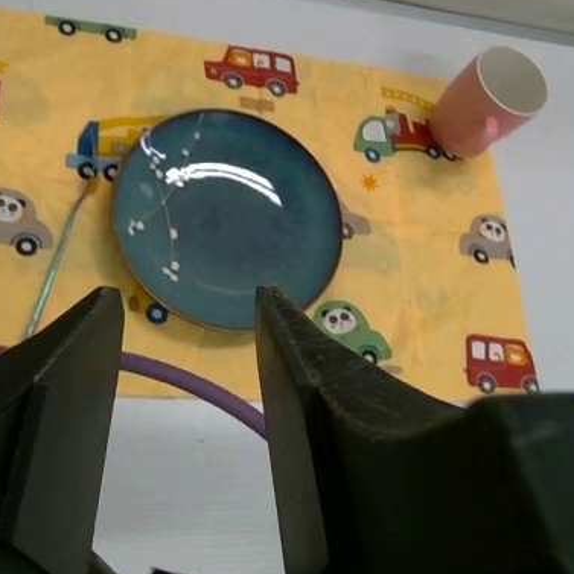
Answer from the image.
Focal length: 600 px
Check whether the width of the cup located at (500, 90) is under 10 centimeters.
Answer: Yes
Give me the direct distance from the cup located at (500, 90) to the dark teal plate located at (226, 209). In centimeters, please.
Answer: Approximately 32 centimeters
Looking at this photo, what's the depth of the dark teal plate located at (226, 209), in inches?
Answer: Approximately 22 inches
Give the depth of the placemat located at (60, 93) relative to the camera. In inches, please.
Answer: Approximately 22 inches
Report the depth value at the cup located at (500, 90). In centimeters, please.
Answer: Approximately 61 centimeters
